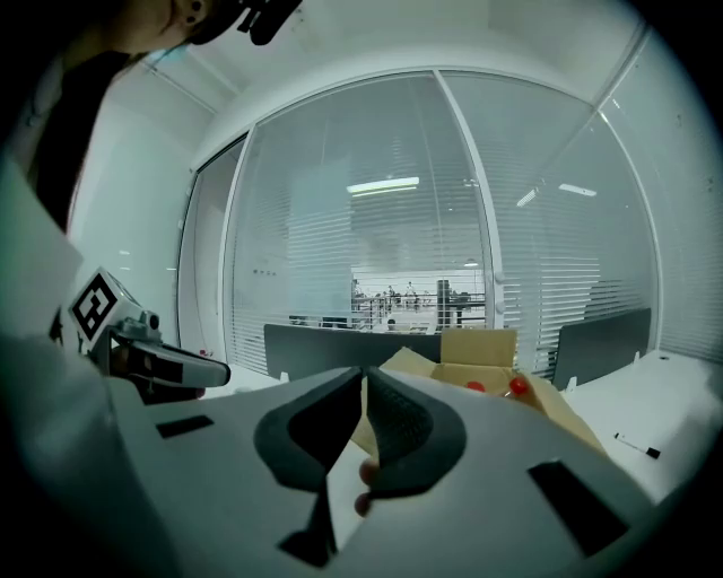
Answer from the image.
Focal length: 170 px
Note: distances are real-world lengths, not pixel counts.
Checking: how far is point column 312, row 388 from point column 321, row 175?

About 0.837 meters.

Let me know the depth of point column 408, row 253.

Around 0.579 meters.

What depth does the camera see point column 287, row 276 at?

Its depth is about 0.722 meters.

